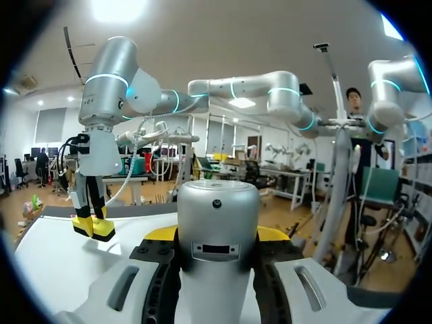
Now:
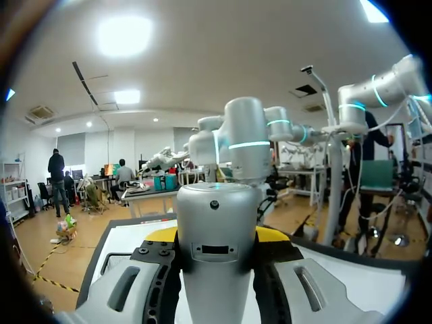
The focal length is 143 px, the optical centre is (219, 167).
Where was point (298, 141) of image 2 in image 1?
[303, 127]
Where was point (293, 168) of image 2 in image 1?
[277, 168]
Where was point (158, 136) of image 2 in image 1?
[138, 118]
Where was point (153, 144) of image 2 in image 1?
[131, 125]
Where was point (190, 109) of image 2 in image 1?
hidden
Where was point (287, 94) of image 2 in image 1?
hidden
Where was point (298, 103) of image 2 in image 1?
hidden
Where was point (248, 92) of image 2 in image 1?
hidden
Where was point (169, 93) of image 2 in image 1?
[155, 71]
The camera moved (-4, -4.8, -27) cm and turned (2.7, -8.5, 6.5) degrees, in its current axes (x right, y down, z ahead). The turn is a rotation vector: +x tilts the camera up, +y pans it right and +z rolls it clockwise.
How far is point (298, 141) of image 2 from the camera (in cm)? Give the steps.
Same point in image 1: (303, 127)
Lens distortion: too large to triangulate
Depth ≈ 77.1 cm
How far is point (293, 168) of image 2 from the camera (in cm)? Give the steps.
Same point in image 1: (277, 168)
Lens distortion: too large to triangulate
Depth ≈ 321.0 cm
